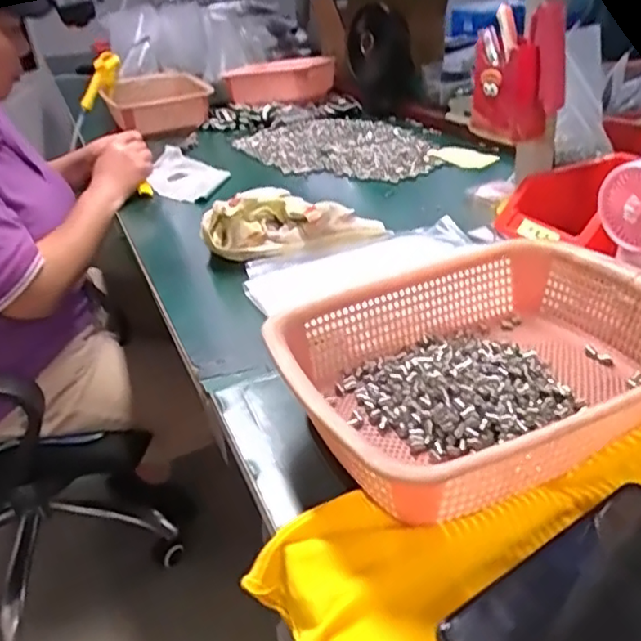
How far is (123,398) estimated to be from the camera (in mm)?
1029

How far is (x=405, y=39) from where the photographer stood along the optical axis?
1.314m

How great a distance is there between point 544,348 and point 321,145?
2.354 ft

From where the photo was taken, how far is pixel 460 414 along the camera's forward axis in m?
0.456

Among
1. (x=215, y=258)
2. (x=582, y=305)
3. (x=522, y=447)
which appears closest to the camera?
(x=522, y=447)

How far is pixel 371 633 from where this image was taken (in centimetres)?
34.8

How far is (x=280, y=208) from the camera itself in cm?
77.6

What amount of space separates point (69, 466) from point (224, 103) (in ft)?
2.621

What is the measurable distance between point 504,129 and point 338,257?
0.224m

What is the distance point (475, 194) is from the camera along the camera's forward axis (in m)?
0.753

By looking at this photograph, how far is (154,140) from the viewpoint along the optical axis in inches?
49.22

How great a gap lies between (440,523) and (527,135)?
459 mm

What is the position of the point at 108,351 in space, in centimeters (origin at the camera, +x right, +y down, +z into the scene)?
(-34.3, 5.0, 104.2)

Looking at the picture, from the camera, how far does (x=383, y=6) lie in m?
1.263

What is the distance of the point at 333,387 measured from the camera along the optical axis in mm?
526

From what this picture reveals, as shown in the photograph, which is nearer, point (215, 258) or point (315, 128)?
point (215, 258)

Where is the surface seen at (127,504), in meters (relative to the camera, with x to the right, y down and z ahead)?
(-0.402, 0.385, 1.347)

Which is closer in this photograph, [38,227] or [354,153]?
[38,227]

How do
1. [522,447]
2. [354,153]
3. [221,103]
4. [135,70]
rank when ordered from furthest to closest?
1. [135,70]
2. [221,103]
3. [354,153]
4. [522,447]

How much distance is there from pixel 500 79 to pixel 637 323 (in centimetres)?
30.9

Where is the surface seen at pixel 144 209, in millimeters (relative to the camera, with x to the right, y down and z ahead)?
(-271, -171, 993)

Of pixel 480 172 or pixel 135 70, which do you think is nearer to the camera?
pixel 480 172

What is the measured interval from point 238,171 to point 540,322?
67.3 centimetres
